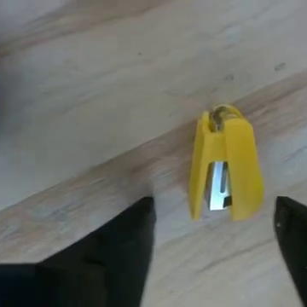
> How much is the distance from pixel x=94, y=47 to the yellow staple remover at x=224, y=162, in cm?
5.1 cm.
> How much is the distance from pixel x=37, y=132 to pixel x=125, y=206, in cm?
3.9 cm.
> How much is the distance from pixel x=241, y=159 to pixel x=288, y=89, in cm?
3.3 cm.
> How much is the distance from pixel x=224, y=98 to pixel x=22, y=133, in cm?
6.5 cm.
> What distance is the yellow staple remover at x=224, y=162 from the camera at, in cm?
8.6 cm.
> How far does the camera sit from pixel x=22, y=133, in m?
0.090 m.
